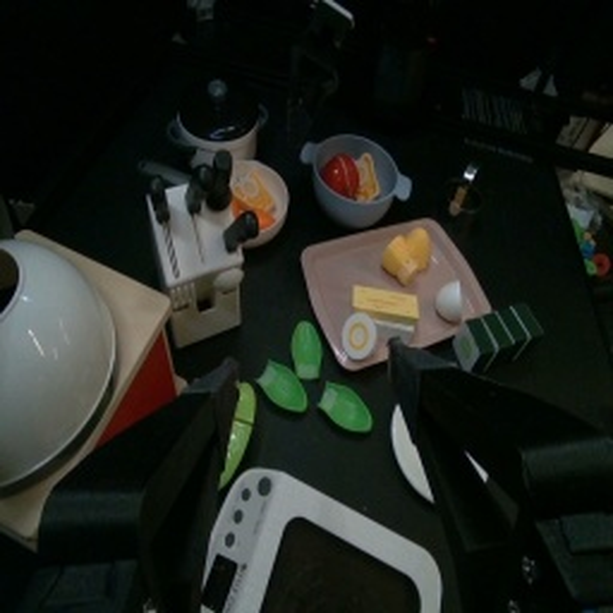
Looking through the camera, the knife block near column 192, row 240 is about 32.3cm away.
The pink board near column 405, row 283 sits 48.4cm from the camera.
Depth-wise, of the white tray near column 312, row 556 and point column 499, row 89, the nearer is the white tray near column 312, row 556.
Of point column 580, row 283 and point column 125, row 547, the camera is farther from point column 580, row 283.
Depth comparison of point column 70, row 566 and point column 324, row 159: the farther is point column 324, row 159.
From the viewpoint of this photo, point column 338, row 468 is 36.0cm away.
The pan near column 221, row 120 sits 54.4cm from the camera.
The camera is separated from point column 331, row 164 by 55.7cm.
